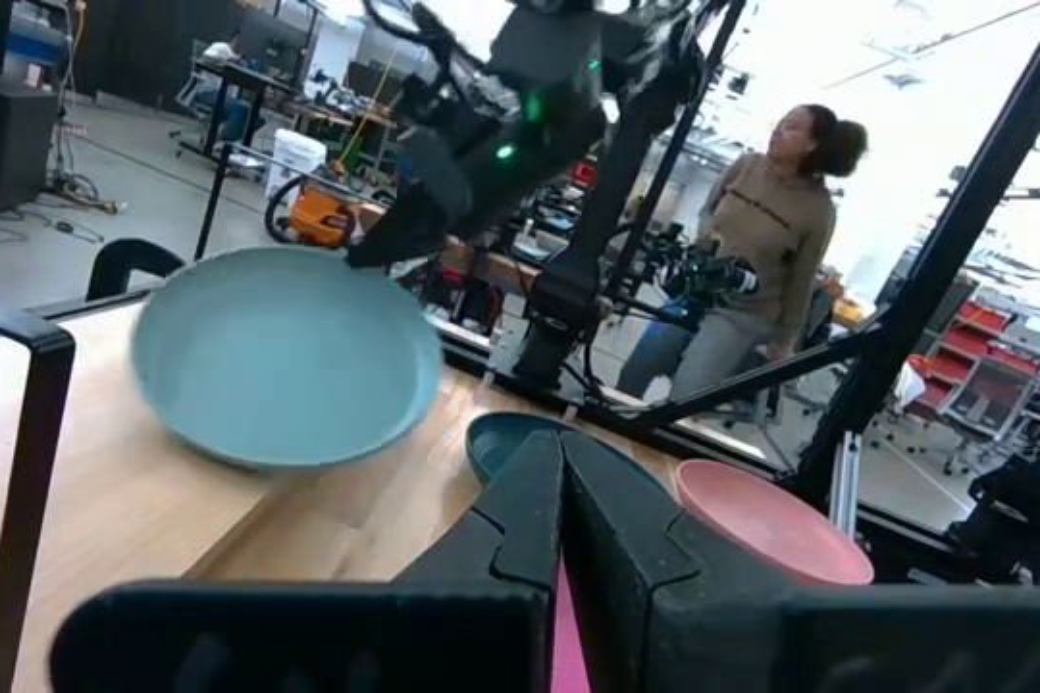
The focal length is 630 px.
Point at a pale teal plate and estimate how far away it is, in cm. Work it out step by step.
Location: (287, 345)
Edges: (131, 357), (442, 357)
Span in pixels = 442 − 131 = 311 px
Actual span ≈ 19.7 cm
Depth = focal length × actual span ÷ span in pixels = 630 × 19.7 ÷ 311 = 39.9 cm
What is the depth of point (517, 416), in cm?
62.4
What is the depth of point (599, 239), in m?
0.72
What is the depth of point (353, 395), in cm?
43.5
